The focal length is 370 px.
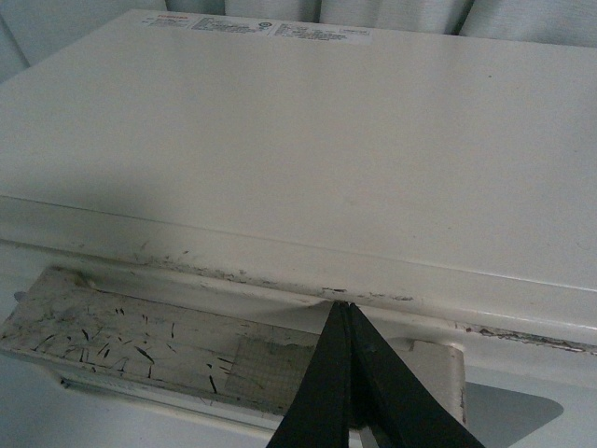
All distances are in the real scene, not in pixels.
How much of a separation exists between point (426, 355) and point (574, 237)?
59mm

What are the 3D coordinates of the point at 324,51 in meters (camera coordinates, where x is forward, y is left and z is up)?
(0.217, -0.015, 0.104)

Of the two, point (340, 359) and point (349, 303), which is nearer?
point (340, 359)

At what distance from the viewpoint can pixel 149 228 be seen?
0.113 meters

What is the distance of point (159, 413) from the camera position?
0.269m

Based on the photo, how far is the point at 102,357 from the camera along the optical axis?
0.332ft

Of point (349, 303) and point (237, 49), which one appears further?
point (237, 49)

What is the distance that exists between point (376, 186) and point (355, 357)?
66 mm

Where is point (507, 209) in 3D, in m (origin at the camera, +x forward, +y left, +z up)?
(0.120, -0.068, 0.006)

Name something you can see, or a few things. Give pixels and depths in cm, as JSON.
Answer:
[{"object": "scratched handle", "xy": [131, 342], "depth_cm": 10.4}]

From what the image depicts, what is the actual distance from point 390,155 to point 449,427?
3.99 inches

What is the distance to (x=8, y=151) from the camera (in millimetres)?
140

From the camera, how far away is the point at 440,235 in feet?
0.366

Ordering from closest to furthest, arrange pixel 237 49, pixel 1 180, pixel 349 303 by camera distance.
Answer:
pixel 349 303 → pixel 1 180 → pixel 237 49

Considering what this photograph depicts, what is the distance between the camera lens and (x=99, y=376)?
3.92 inches

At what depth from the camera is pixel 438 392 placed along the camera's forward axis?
96mm

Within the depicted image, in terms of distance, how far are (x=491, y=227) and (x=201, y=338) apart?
0.305 ft

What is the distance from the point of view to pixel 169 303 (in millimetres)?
114
